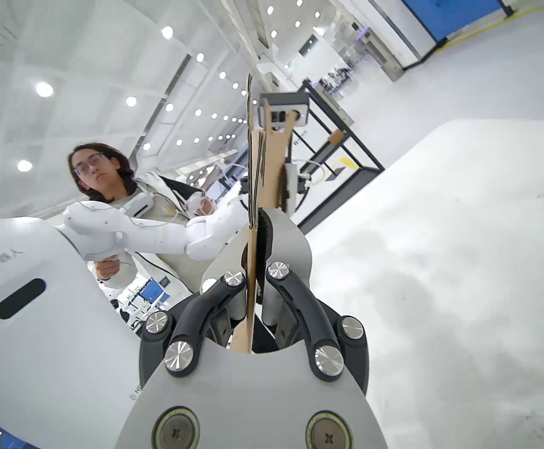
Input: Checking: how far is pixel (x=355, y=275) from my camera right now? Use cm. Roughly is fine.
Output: ~40 cm
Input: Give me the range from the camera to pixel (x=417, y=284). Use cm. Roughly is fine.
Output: ~29 cm
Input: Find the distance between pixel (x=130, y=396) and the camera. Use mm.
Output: ~312 mm
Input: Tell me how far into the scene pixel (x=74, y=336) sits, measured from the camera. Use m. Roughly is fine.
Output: ~0.30 m
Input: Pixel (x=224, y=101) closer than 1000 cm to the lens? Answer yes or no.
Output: yes
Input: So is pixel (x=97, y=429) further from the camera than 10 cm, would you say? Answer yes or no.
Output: yes
